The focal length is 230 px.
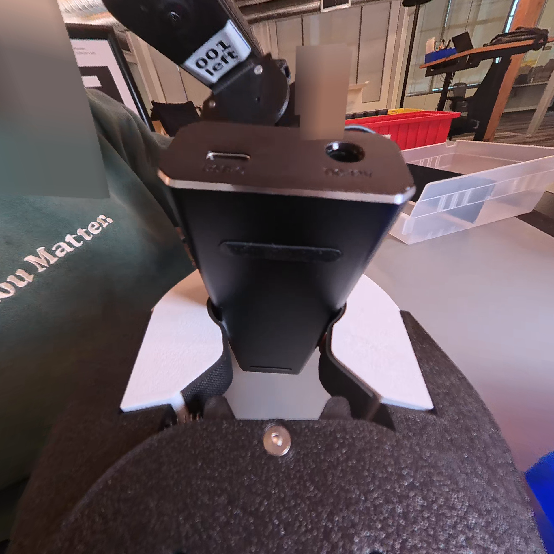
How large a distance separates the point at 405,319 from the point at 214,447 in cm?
7.4

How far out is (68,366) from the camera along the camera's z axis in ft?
0.610

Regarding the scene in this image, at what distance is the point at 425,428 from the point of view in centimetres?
5.5

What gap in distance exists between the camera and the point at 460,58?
2448 millimetres

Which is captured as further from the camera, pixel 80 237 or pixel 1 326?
pixel 80 237

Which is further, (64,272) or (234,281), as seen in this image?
(64,272)

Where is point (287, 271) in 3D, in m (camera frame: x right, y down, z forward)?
(0.003, -0.002, 0.065)

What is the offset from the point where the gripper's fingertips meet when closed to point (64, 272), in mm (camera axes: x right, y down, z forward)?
(-191, 5, 65)

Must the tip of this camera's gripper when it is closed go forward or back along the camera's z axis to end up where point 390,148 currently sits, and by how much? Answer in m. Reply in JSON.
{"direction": "back", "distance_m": 0.094}

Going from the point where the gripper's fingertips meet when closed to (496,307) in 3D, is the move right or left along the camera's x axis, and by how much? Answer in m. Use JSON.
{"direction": "right", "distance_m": 0.247}

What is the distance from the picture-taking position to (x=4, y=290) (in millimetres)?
173

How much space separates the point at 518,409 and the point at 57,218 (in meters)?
0.424

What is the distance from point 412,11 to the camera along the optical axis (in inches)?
181.55

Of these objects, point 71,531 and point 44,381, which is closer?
point 71,531

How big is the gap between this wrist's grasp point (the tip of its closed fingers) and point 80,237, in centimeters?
21.4

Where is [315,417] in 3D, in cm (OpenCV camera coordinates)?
(3.2, 11.6, 19.1)

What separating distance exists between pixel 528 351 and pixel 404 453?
270 millimetres

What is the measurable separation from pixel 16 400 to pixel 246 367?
0.161 metres

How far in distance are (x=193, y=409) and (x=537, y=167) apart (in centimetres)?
55.3

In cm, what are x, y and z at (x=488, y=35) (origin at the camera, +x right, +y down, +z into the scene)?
(392.9, -448.2, 432.1)

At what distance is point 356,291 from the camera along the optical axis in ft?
0.332

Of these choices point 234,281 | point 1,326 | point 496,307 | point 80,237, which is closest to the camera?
point 234,281

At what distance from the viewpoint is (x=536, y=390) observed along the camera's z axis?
0.622 ft

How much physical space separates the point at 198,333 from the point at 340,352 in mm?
48

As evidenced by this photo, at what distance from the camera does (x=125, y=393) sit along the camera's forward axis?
0.062m

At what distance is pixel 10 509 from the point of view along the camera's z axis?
160mm

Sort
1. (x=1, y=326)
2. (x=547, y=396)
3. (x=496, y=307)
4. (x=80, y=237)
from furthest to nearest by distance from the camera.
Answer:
(x=496, y=307) > (x=80, y=237) > (x=547, y=396) > (x=1, y=326)
